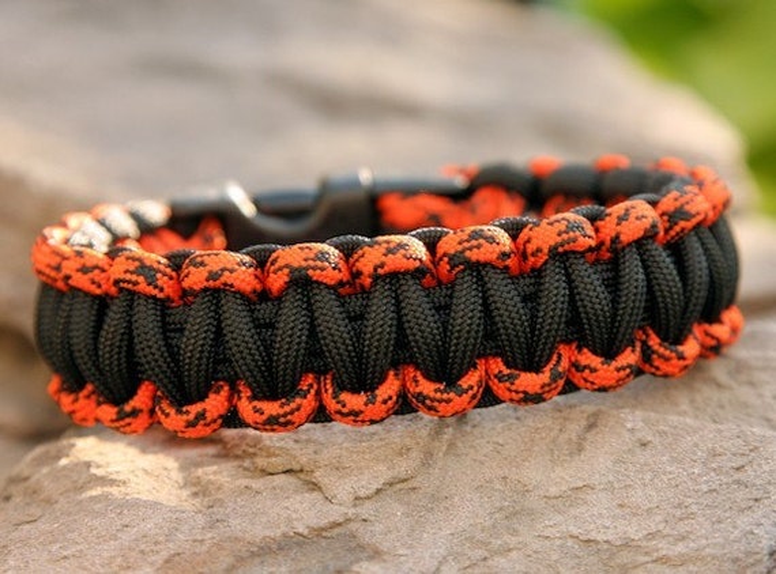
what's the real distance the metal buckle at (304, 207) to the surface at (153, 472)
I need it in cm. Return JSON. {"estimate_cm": 5.1}
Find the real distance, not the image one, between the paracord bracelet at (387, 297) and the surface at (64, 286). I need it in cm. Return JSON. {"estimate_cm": 3.8}
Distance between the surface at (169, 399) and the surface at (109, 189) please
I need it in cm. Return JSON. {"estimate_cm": 7.3}
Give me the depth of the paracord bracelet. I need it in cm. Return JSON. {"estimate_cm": 16.7}
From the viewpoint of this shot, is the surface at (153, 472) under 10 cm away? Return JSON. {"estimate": false}
